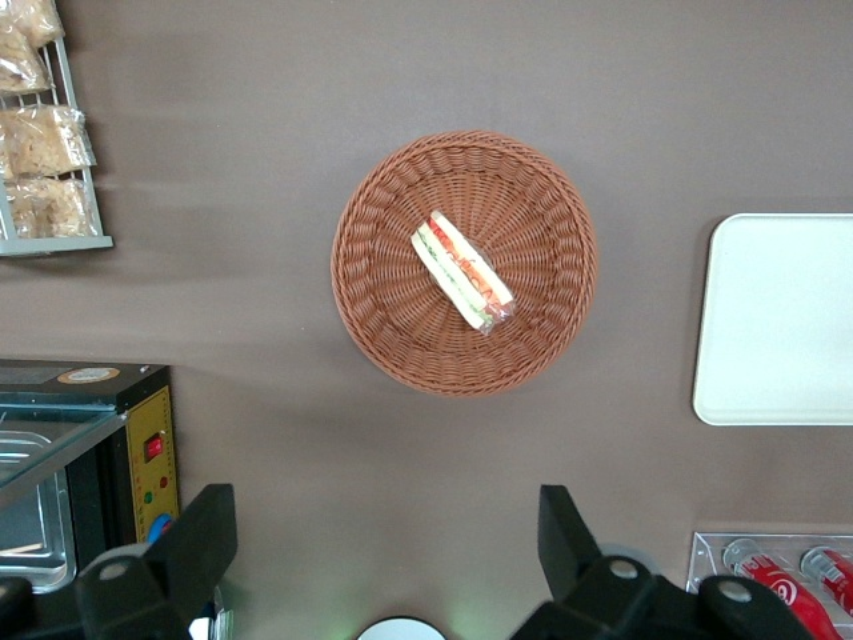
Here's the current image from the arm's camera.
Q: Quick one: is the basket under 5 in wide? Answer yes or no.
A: No
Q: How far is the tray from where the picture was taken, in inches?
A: 25.0
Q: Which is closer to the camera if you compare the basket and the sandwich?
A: sandwich
